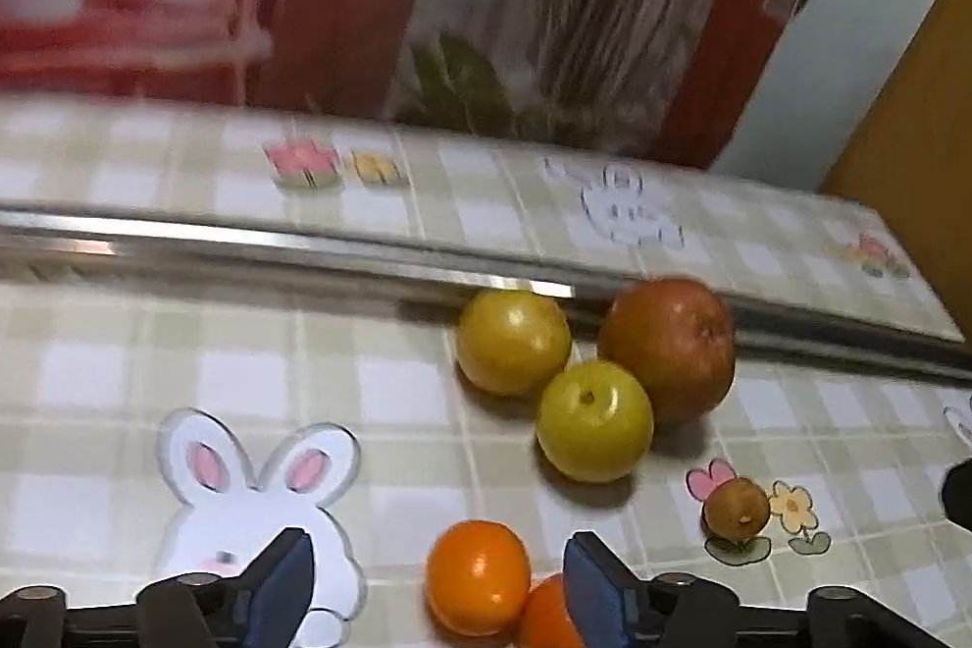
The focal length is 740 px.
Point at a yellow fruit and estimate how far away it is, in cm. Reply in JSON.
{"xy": [513, 339], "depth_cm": 26.6}
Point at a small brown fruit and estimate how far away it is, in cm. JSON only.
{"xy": [737, 512], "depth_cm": 26.2}
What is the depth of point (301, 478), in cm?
24.0
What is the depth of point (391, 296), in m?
0.30
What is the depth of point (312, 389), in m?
0.27
